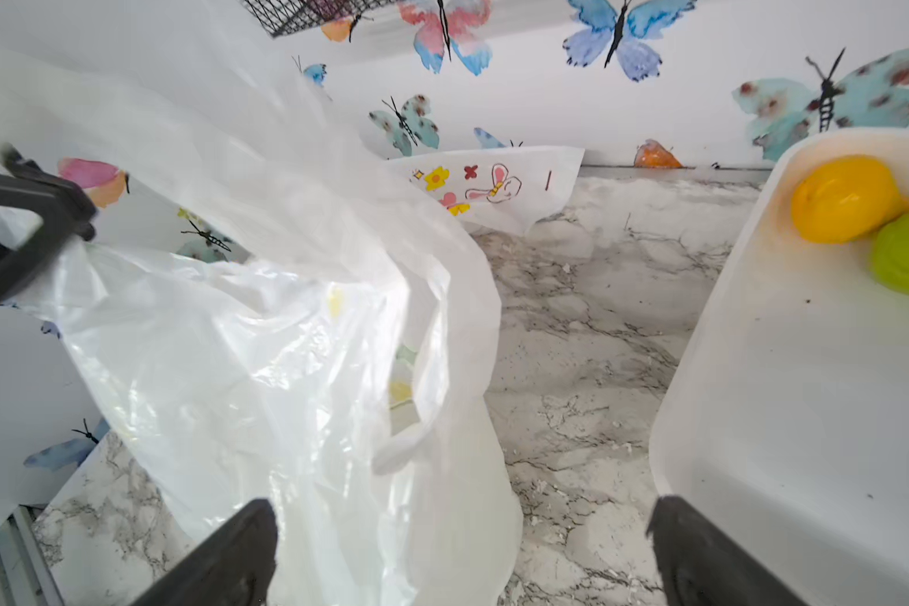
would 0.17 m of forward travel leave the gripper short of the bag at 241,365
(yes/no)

no

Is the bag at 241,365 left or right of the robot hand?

Left, that's it.

